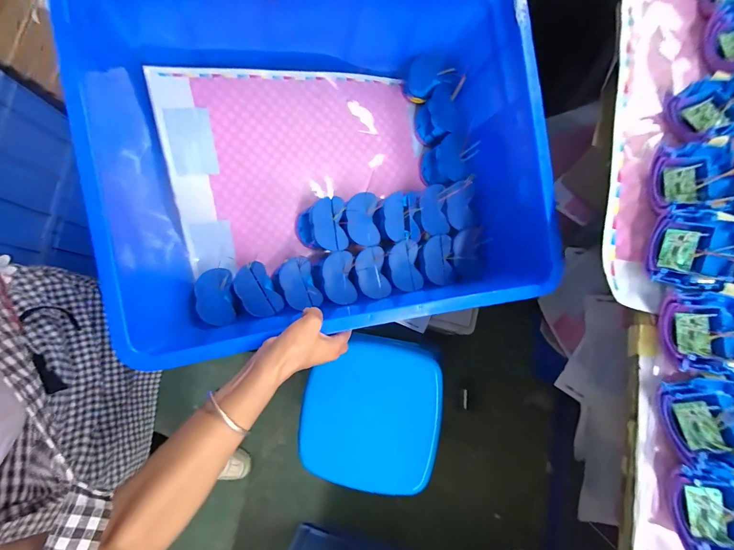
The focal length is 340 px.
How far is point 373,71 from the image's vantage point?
672 mm

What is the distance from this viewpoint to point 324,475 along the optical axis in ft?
2.164

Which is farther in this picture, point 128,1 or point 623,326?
point 623,326

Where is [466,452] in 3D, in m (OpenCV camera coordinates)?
(0.332, 0.593, 1.123)

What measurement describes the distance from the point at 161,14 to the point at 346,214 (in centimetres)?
37.9

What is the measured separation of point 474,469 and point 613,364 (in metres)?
0.731

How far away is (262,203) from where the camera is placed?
64.5 cm

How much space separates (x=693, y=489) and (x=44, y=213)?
1550 millimetres

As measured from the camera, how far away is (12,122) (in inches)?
36.54

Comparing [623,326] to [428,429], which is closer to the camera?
[623,326]

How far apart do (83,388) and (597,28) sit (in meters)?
1.457

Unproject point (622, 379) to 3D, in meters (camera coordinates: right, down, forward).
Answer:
(0.420, 0.171, 0.552)

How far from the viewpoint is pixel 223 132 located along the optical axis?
1.947 ft

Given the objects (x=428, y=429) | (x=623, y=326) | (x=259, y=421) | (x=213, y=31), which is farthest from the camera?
(x=259, y=421)

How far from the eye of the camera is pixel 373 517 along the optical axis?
3.471 feet

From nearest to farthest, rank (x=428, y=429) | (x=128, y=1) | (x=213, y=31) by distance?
(x=128, y=1), (x=213, y=31), (x=428, y=429)

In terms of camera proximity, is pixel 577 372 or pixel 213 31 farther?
pixel 577 372

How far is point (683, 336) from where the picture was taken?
36.0cm

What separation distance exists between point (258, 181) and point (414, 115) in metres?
0.355

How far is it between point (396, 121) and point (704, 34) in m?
0.449

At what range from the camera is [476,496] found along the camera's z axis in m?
1.065

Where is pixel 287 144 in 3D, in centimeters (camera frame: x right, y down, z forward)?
(-14.8, -24.4, 62.8)

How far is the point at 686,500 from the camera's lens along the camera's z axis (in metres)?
0.337
